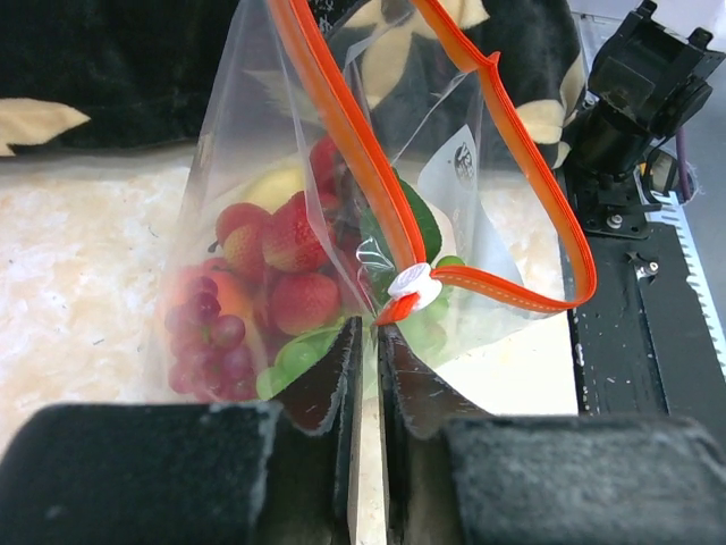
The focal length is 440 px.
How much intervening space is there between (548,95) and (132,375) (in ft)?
1.374

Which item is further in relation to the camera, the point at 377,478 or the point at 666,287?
the point at 666,287

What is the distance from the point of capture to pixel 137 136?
0.382 m

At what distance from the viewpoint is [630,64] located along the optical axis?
0.351 m

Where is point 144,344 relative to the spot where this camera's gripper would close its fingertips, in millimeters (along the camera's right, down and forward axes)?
(-167, 34, 177)

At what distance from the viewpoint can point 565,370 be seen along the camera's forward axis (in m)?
0.343

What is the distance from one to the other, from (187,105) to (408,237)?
32.6 cm

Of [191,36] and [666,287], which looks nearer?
[191,36]

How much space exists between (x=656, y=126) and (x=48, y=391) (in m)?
0.512

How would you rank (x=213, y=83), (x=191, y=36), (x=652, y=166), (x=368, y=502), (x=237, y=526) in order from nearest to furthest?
1. (x=237, y=526)
2. (x=368, y=502)
3. (x=191, y=36)
4. (x=213, y=83)
5. (x=652, y=166)

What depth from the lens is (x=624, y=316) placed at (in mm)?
371

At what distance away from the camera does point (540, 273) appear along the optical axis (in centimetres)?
39.0

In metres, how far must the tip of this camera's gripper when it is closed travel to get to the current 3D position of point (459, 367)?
0.207

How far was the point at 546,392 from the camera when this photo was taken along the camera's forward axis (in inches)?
13.10

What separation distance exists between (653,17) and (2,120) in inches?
20.41

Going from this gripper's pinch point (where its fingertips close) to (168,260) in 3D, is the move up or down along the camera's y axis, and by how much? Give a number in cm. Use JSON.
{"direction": "up", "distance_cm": 3.0}

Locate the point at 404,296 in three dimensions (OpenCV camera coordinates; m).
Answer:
(0.011, 0.007, 0.136)

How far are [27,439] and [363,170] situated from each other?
121 millimetres

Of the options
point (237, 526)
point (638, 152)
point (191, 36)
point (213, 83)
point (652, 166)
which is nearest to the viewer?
point (237, 526)

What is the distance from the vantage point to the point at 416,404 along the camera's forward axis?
0.262 feet

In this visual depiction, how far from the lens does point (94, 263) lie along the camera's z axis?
35.8 cm

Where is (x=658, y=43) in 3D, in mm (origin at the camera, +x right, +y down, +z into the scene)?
(223, -176, 337)

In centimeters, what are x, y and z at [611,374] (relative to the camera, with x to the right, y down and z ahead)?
(18.9, 7.9, 34.2)

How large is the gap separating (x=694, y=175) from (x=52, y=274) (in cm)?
62.3

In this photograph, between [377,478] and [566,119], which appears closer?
[377,478]

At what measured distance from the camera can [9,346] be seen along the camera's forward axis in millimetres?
316

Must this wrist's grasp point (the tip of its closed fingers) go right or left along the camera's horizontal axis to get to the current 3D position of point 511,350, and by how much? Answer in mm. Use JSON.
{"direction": "right", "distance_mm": 111}
